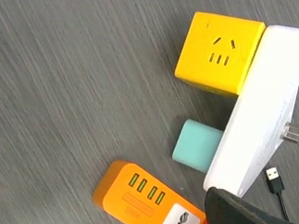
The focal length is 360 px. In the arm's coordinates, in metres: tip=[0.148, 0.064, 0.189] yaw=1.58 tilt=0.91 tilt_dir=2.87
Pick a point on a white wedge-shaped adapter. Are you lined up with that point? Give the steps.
White wedge-shaped adapter: pixel (256, 107)
Spot straight below the gripper: (33, 172)
Offset right in the picture ≈ 0.162 m
Offset up in the picture ≈ 0.054 m
Picture right, in the arm's axes = (cos(yaw), sin(yaw)) = (cos(1.58), sin(1.58)) = (-0.009, 1.000)
Picture up, in the arm's axes = (-sin(yaw), cos(yaw)) = (-1.000, -0.009)
Move = offset right × picture right + offset up × picture up = 0.162 × (-0.009, 1.000) + 0.054 × (-1.000, -0.009) = (-0.055, 0.162) m
Goal = tip + move = (0.148, 0.064) + (-0.055, 0.162) = (0.093, 0.226) m
Distance to move = √((-0.055)² + 0.162²) = 0.171 m
Lined up (within 0.02 m)? 0.171 ≥ 0.02, so no
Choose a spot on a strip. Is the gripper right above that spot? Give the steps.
Strip: pixel (149, 209)
Spot straight below the gripper: (33, 172)
Offset right in the picture ≈ 0.098 m
Offset up in the picture ≈ -0.033 m
Picture right, in the arm's axes = (cos(yaw), sin(yaw)) = (cos(1.58), sin(1.58)) = (-0.009, 1.000)
Picture up, in the arm's axes = (-sin(yaw), cos(yaw)) = (-1.000, -0.009)
Move = offset right × picture right + offset up × picture up = 0.098 × (-0.009, 1.000) + (-0.033) × (-1.000, -0.009) = (0.032, 0.098) m
Goal = tip + move = (0.148, 0.064) + (0.032, 0.098) = (0.180, 0.162) m
Distance to move = √(0.032² + 0.098²) = 0.103 m
Lined up (within 0.02 m)? 0.103 ≥ 0.02, so no
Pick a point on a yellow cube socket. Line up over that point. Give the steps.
Yellow cube socket: pixel (218, 52)
Spot straight below the gripper: (33, 172)
Offset right in the picture ≈ 0.141 m
Offset up in the picture ≈ 0.101 m
Picture right, in the arm's axes = (cos(yaw), sin(yaw)) = (cos(1.58), sin(1.58)) = (-0.009, 1.000)
Picture up, in the arm's axes = (-sin(yaw), cos(yaw)) = (-1.000, -0.009)
Move = offset right × picture right + offset up × picture up = 0.141 × (-0.009, 1.000) + 0.101 × (-1.000, -0.009) = (-0.102, 0.140) m
Goal = tip + move = (0.148, 0.064) + (-0.102, 0.140) = (0.046, 0.204) m
Distance to move = √((-0.102)² + 0.140²) = 0.173 m
Lined up already (within 0.02 m)? 0.173 ≥ 0.02, so no
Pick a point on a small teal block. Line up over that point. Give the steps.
Small teal block: pixel (195, 143)
Spot straight below the gripper: (33, 172)
Offset right in the picture ≈ 0.141 m
Offset up in the picture ≈ 0.026 m
Picture right, in the arm's axes = (cos(yaw), sin(yaw)) = (cos(1.58), sin(1.58)) = (-0.009, 1.000)
Picture up, in the arm's axes = (-sin(yaw), cos(yaw)) = (-1.000, -0.009)
Move = offset right × picture right + offset up × picture up = 0.141 × (-0.009, 1.000) + 0.026 × (-1.000, -0.009) = (-0.027, 0.141) m
Goal = tip + move = (0.148, 0.064) + (-0.027, 0.141) = (0.121, 0.205) m
Distance to move = √((-0.027)² + 0.141²) = 0.144 m
Lined up already (within 0.02 m)? 0.144 ≥ 0.02, so no
